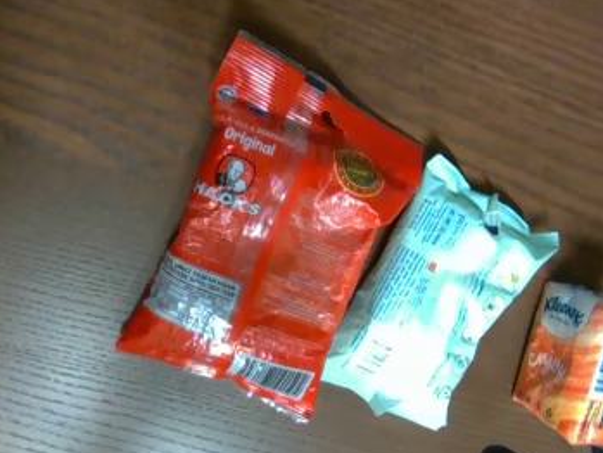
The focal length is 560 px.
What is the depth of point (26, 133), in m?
0.28
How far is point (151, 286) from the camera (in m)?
0.28
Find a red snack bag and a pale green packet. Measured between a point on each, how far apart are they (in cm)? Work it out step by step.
Red snack bag: pixel (310, 173), depth ≈ 26.0 cm
Pale green packet: pixel (458, 265), depth ≈ 28.4 cm
Gap across the image ≈ 9.0 cm
Depth gap = 28.4 − 26.0 = 2.4 cm
Total distance = √(gap across the image² + depth gap²) = √(9.0² + 2.4²) = 9.3 cm
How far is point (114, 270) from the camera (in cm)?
29.8
